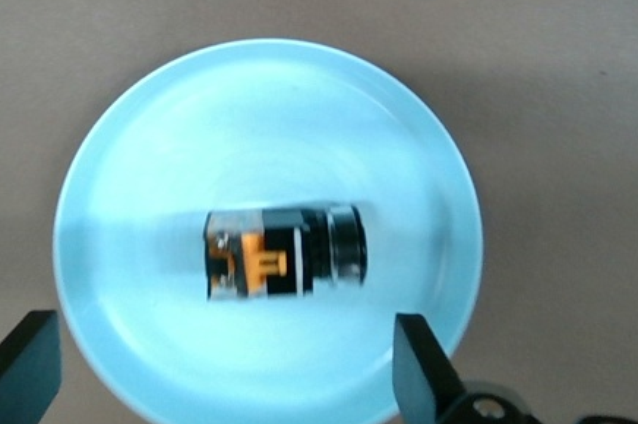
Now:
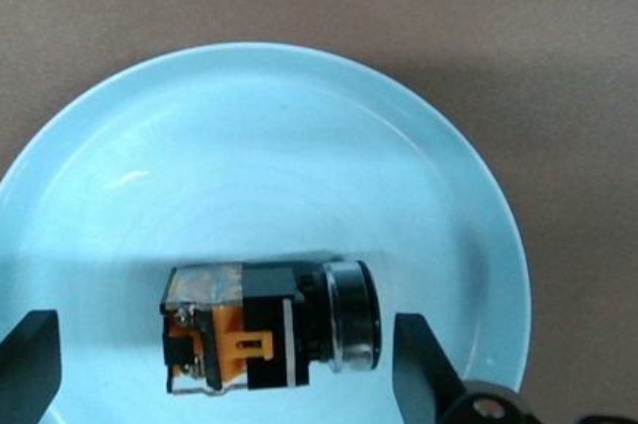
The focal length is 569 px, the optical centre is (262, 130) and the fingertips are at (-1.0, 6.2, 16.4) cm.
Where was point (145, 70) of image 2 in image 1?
[188, 61]
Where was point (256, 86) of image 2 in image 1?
[274, 73]
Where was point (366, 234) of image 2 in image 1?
[358, 187]
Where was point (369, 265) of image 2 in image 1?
[359, 209]
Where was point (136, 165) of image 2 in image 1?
[180, 135]
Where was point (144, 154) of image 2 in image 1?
[186, 125]
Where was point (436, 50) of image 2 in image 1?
[413, 45]
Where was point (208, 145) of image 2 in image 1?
[236, 118]
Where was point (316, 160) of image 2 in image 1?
[320, 130]
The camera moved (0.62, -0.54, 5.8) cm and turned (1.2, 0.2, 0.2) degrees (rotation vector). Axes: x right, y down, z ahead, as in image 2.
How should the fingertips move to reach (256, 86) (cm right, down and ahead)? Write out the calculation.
Match in image 1: (274, 73)
Lens distortion: small
Without the rotation = (274, 73) rotated by (-1.2, -0.2, -0.2) degrees = (272, 85)
Parallax in x = 272 - 256 = 16 px
Pixels from centre = 272 - 262 = 10 px
Depth = (focal length * move right - pixels from centre * move ahead) / parallax = (569 * 0.62 - 10 * 5.8) / 16 = (352.78 - 58) / 16 = 294.78 / 16 = 18.4 cm
Right of the camera = (x - centre x) * depth / focal length = (256 - 262) * 18.4 / 569 = -0.2 cm
Down from the camera = (y - centre y) * depth / focal length = (86 - 130) * 18.4 / 569 = -1.4 cm
Offset = (right, down, depth) - fingertips = (-0.2, -1.4, 18.4) - (-1.0, 6.2, 16.4) = (0.8, -7.6, 2.0) cm
Would closing now pinch that exact spot? no
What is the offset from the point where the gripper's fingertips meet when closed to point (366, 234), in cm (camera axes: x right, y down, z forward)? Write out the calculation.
Match in image 1: (358, 187)
Lens distortion: small
Without the rotation = (358, 187) rotated by (-1.2, -0.2, -0.2) degrees = (356, 199)
Parallax in y = 199 - 234 = -35 px
Pixels from centre = 199 - 130 = 69 px
Depth = (focal length * move down - pixels from centre * move ahead) / parallax = (569 * (-0.54) - 69 * 5.8) / (-35) = (-307.26 - 400.2) / (-35) = -707.46 / (-35) = 20.2 cm
Right of the camera = (x - centre x) * depth / focal length = (366 - 262) * 20.2 / 569 = 3.7 cm
Down from the camera = (y - centre y) * depth / focal length = (234 - 130) * 20.2 / 569 = 3.7 cm
Offset = (right, down, depth) - fingertips = (3.7, 3.7, 20.2) - (-1.0, 6.2, 16.4) = (4.7, -2.5, 3.8) cm
Would closing now pinch that exact spot? no
